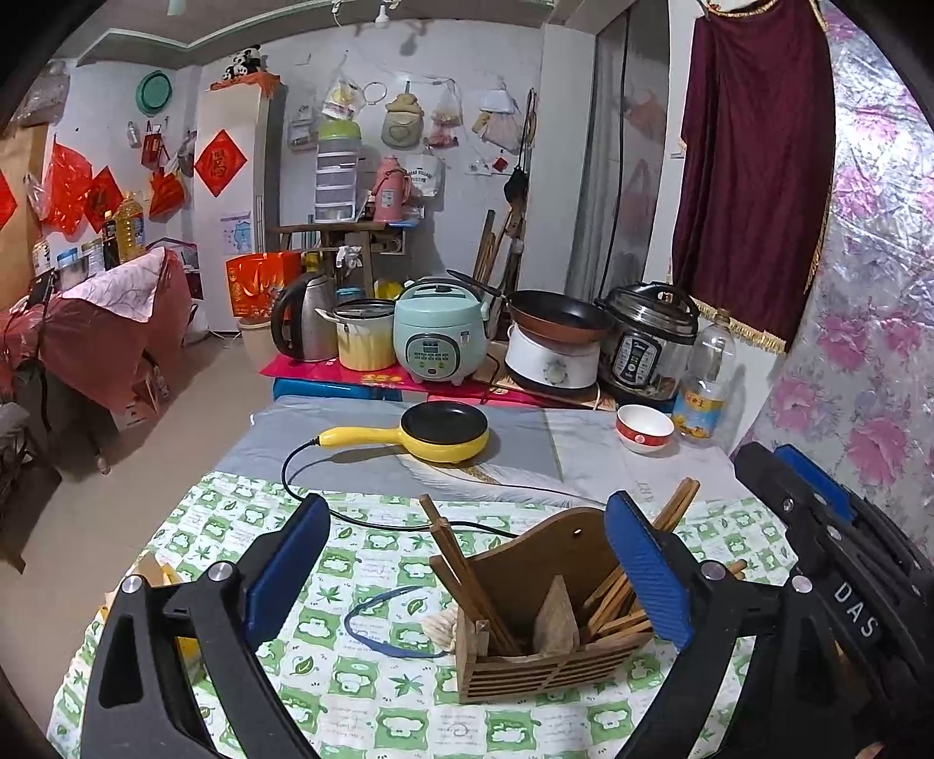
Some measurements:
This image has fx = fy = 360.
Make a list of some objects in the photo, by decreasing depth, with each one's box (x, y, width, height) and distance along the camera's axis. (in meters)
- stainless steel kettle: [271, 273, 67, 88], 0.835 m
- brown wok: [448, 270, 165, 74], 0.833 m
- white electric cooker: [505, 323, 95, 72], 0.772 m
- black electric pressure cooker: [596, 281, 103, 121], 0.741 m
- light green rice cooker: [393, 278, 95, 107], 0.722 m
- red and white bowl: [616, 405, 58, 49], 0.619 m
- clear plastic bottle: [672, 309, 64, 132], 0.618 m
- yellow frying pan: [318, 401, 172, 63], 0.585 m
- wooden chopstick: [599, 619, 54, 26], 0.198 m

